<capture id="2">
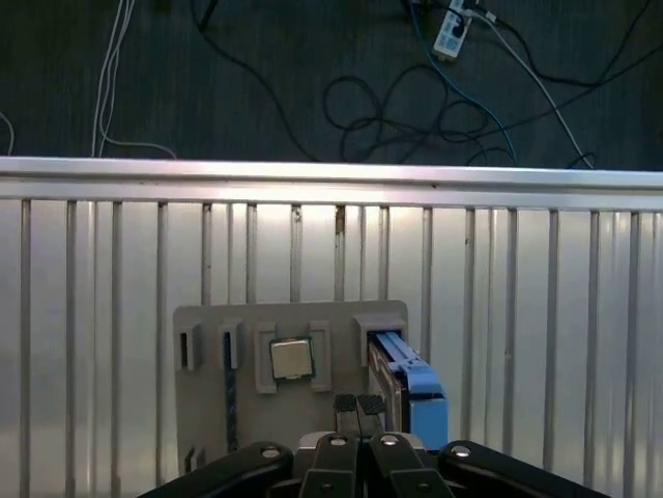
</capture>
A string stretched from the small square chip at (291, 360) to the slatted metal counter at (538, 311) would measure 232 mm.
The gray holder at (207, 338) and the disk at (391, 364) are 182 mm apart.
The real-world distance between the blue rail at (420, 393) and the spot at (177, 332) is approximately 211 mm.
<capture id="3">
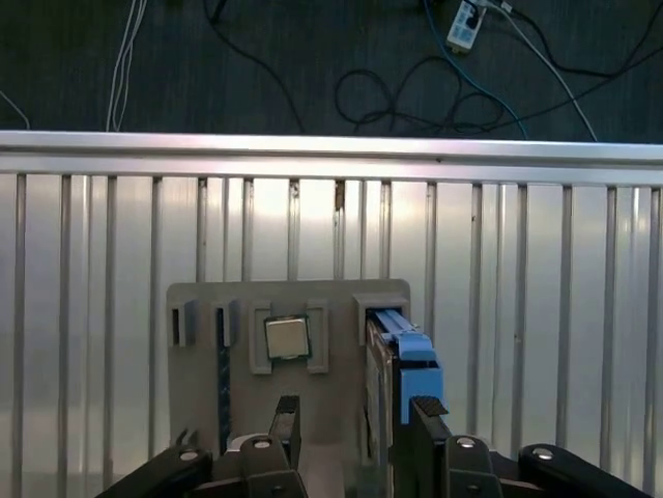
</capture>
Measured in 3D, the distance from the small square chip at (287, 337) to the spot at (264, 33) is 1124 mm.
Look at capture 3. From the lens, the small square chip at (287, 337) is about 336 mm away.
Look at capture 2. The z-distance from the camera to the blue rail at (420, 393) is 216 mm.
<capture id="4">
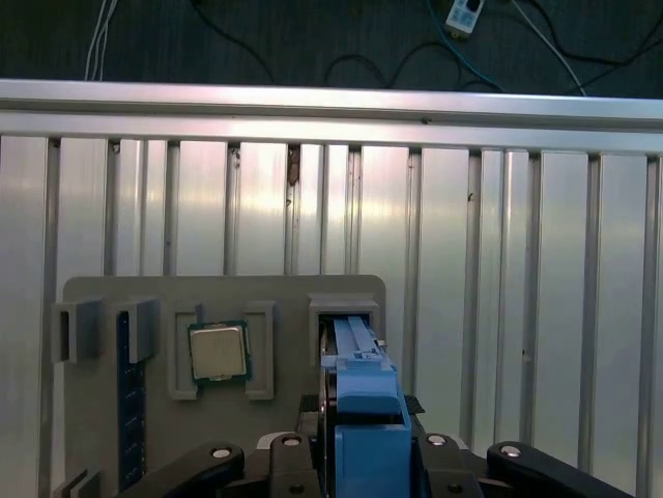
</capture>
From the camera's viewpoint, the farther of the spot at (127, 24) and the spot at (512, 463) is the spot at (127, 24).
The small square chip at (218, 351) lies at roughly 249 mm from the camera.
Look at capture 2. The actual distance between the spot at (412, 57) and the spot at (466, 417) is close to 1121 mm.
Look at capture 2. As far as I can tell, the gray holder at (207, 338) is 358 mm from the camera.
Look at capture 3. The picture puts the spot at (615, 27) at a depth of 1198 mm.
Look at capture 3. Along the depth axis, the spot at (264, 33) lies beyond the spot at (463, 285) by 833 mm.
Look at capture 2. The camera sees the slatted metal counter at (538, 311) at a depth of 380 mm.
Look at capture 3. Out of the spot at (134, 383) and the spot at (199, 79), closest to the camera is the spot at (134, 383).
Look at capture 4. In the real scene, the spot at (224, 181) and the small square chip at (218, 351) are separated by 109 mm, point to point.
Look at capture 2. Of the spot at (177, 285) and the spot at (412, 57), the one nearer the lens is the spot at (177, 285).
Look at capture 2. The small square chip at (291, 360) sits 350 mm from the camera.
